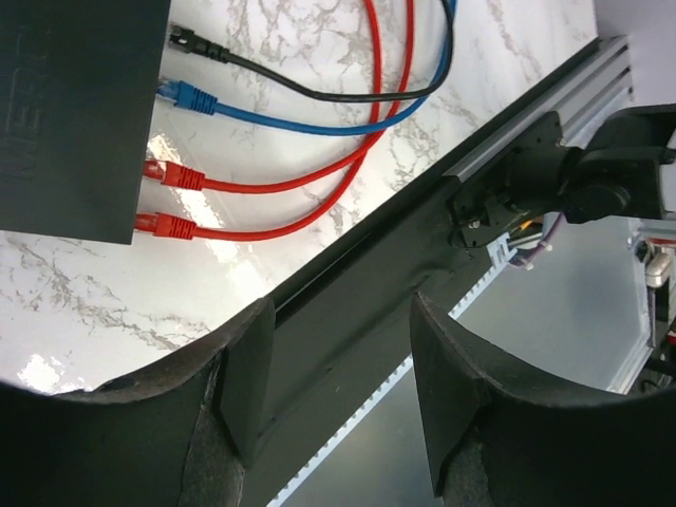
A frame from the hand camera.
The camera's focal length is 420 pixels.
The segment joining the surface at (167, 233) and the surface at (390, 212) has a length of 18.9 centimeters.
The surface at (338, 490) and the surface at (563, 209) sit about 32.1 centimeters from each other.
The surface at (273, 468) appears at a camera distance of 31.3 centimeters.
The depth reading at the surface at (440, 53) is 35.5 centimeters.
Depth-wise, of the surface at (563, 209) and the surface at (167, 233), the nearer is the surface at (167, 233).
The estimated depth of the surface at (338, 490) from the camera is 35.9 centimeters.
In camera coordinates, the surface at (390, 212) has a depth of 35.7 centimeters.
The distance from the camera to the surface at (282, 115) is 27.8 centimeters.
